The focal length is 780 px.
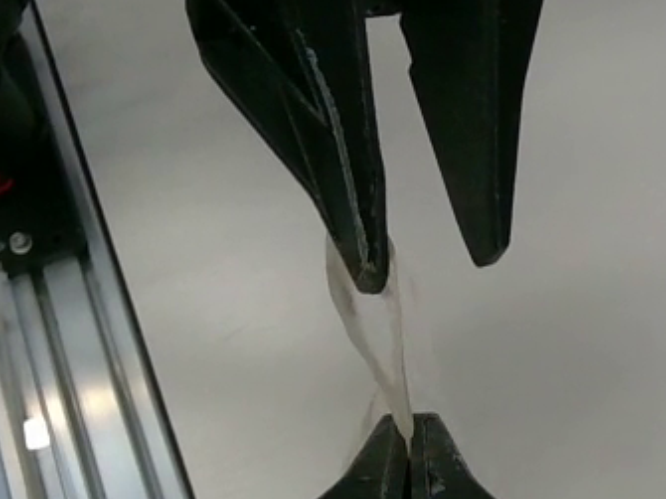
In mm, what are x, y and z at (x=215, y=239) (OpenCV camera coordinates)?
(-73, -5, 511)

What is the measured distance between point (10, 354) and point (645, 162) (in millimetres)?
418

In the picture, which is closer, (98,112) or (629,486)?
(629,486)

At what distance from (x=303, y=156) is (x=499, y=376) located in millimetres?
294

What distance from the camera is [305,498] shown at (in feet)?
1.39

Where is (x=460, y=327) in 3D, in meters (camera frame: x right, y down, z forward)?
(0.077, 0.047, 0.465)

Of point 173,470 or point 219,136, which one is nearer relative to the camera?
point 173,470

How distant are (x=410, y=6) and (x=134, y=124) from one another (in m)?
0.39

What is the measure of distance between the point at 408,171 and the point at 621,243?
0.15m

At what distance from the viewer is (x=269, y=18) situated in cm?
18.5

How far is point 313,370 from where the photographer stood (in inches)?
18.15

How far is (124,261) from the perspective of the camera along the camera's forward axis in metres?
0.51

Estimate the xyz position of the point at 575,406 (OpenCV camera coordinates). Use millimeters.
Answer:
(140, 91, 433)

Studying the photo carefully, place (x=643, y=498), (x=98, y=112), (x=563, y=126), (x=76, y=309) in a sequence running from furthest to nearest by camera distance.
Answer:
(x=98, y=112)
(x=563, y=126)
(x=76, y=309)
(x=643, y=498)

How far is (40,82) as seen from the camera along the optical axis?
58.0 centimetres

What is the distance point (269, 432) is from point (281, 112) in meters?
0.29

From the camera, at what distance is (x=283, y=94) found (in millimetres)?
190

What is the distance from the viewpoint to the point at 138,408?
1.508 ft

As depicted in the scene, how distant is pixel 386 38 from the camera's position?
22.84 inches

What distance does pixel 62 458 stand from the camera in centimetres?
44.8

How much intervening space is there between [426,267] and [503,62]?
1.047 ft

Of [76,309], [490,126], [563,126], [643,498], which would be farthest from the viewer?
[563,126]

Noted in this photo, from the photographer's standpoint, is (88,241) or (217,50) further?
(88,241)
